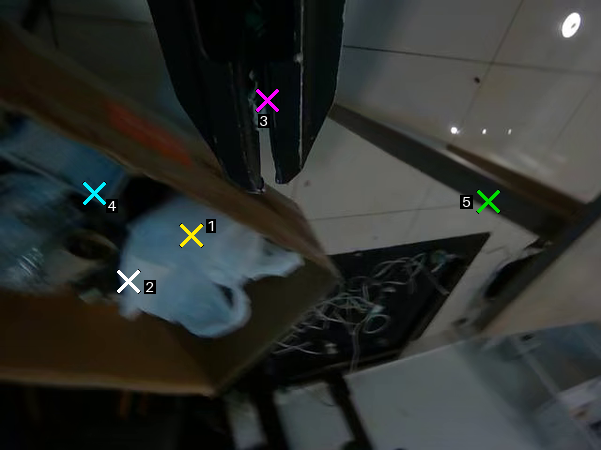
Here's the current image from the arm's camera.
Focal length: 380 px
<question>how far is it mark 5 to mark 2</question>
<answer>592 millimetres.</answer>
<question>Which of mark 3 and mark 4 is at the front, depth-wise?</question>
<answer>Mark 3.</answer>
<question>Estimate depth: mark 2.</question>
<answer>471 millimetres.</answer>
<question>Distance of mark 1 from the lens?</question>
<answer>453 millimetres.</answer>
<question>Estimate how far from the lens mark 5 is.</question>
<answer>678 millimetres.</answer>
